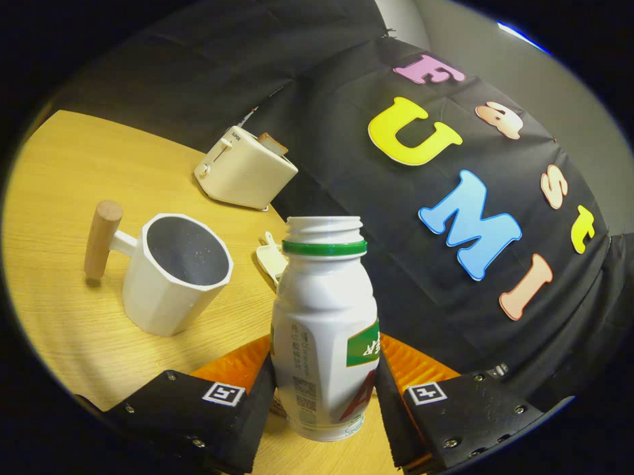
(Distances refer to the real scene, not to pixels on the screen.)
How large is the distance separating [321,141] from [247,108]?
472mm

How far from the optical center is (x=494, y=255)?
57.5 cm

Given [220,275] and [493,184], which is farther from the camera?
[493,184]

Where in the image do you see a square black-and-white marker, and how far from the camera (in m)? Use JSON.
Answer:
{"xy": [223, 394], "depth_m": 0.059}

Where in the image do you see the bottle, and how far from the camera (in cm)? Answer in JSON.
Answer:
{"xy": [323, 335], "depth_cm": 8.3}

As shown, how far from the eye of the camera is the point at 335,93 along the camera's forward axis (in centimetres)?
79.6

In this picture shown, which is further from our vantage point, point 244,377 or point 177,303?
point 177,303

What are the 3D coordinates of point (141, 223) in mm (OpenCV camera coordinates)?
(-253, -27, 246)

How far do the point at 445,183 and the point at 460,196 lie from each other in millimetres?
72

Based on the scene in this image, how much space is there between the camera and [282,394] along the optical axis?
10.0 centimetres

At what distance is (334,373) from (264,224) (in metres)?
0.527

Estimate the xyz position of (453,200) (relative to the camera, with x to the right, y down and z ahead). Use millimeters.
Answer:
(452, -147, 635)

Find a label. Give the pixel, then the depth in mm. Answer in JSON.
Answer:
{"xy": [364, 345], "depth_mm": 89}

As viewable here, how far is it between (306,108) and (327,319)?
1026 millimetres

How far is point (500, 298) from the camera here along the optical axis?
55.2 centimetres

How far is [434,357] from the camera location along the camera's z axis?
2.006 feet

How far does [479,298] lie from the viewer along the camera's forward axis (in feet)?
1.909

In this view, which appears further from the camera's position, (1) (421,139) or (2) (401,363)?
(1) (421,139)

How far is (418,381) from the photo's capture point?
72mm

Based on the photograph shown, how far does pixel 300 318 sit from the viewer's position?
3.43 inches
